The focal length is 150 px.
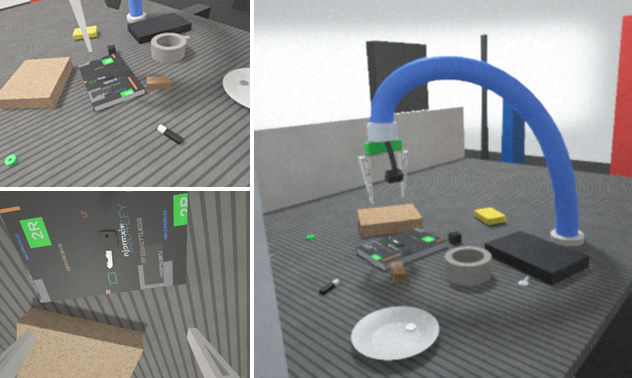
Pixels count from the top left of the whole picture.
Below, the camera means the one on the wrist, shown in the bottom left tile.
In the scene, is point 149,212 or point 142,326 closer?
point 149,212

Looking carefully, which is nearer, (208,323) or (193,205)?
(193,205)

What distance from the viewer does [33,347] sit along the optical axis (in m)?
0.234

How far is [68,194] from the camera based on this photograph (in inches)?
6.42

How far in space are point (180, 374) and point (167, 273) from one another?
0.788 feet

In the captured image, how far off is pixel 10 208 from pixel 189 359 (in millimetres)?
364

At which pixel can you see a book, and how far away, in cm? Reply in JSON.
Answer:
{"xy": [74, 224], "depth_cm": 17.6}

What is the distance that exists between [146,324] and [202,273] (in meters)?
0.121

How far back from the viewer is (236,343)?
11.14 inches

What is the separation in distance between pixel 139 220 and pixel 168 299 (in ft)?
0.417

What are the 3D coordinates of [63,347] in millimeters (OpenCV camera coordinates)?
(-93, 94, 234)

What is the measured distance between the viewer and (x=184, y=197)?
16.4 cm

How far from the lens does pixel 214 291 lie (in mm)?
236

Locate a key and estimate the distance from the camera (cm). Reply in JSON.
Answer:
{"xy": [107, 244], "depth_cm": 18.2}

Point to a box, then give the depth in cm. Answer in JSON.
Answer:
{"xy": [77, 351], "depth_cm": 23.8}

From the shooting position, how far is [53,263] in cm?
19.6

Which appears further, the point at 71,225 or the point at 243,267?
the point at 243,267

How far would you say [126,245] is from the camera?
18.6 cm

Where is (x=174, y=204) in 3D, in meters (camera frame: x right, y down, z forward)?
(0.054, -0.087, 0.167)

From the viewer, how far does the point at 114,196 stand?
164mm
